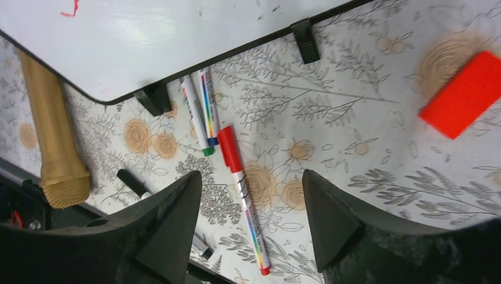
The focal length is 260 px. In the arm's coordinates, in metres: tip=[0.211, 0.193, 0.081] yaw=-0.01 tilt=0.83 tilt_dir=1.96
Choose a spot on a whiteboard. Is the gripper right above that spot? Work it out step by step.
Whiteboard: at (129, 41)
Where the gripper would land: (288, 155)
Offset right in the picture ≈ -0.115 m
Offset up in the picture ≈ 0.095 m
Picture right, in the arm's axes = (cos(yaw), sin(yaw)) = (cos(-0.01), sin(-0.01)) = (1.000, -0.010)
Picture up, in the arm's axes = (-sin(yaw), cos(yaw)) = (0.010, 1.000)
Move = offset right * picture right + offset up * picture up = -0.115 * (1.000, -0.010) + 0.095 * (0.010, 1.000) = (-0.114, 0.096) m
Goal = tip + move = (0.211, 0.193) + (-0.114, 0.096) = (0.097, 0.289) m
Length of the move = sqrt((-0.114)^2 + 0.096^2) = 0.149 m
Lined up (within 0.02 m)? 0.149 >= 0.02, so no
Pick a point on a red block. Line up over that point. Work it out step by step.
Red block: at (470, 93)
Where the gripper would land: (288, 155)
Offset right in the picture ≈ 0.119 m
Offset up in the picture ≈ 0.048 m
Picture right, in the arm's axes = (cos(yaw), sin(yaw)) = (cos(-0.01), sin(-0.01)) = (1.000, -0.010)
Picture up, in the arm's axes = (-sin(yaw), cos(yaw)) = (0.010, 1.000)
Move = offset right * picture right + offset up * picture up = 0.119 * (1.000, -0.010) + 0.048 * (0.010, 1.000) = (0.119, 0.047) m
Goal = tip + move = (0.211, 0.193) + (0.119, 0.047) = (0.330, 0.240) m
Length of the move = sqrt(0.119^2 + 0.047^2) = 0.128 m
Lined up before the move (within 0.02 m)? 0.128 >= 0.02, so no
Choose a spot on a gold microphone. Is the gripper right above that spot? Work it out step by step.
Gold microphone: at (65, 178)
Where the gripper would land: (288, 155)
Offset right in the picture ≈ -0.249 m
Offset up in the picture ≈ -0.035 m
Picture right, in the arm's axes = (cos(yaw), sin(yaw)) = (cos(-0.01), sin(-0.01)) = (1.000, -0.010)
Picture up, in the arm's axes = (-sin(yaw), cos(yaw)) = (0.010, 1.000)
Move = offset right * picture right + offset up * picture up = -0.249 * (1.000, -0.010) + (-0.035) * (0.010, 1.000) = (-0.249, -0.033) m
Goal = tip + move = (0.211, 0.193) + (-0.249, -0.033) = (-0.038, 0.160) m
Length of the move = sqrt((-0.249)^2 + (-0.033)^2) = 0.251 m
Lined up (within 0.02 m)? 0.251 >= 0.02, so no
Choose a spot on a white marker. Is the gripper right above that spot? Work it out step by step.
White marker: at (204, 73)
Where the gripper would land: (288, 155)
Offset right in the picture ≈ -0.075 m
Offset up in the picture ≈ 0.072 m
Picture right, in the arm's axes = (cos(yaw), sin(yaw)) = (cos(-0.01), sin(-0.01)) = (1.000, -0.010)
Picture up, in the arm's axes = (-sin(yaw), cos(yaw)) = (0.010, 1.000)
Move = offset right * picture right + offset up * picture up = -0.075 * (1.000, -0.010) + 0.072 * (0.010, 1.000) = (-0.074, 0.073) m
Goal = tip + move = (0.211, 0.193) + (-0.074, 0.073) = (0.137, 0.266) m
Length of the move = sqrt((-0.074)^2 + 0.073^2) = 0.104 m
Lined up (within 0.02 m)? 0.104 >= 0.02, so no
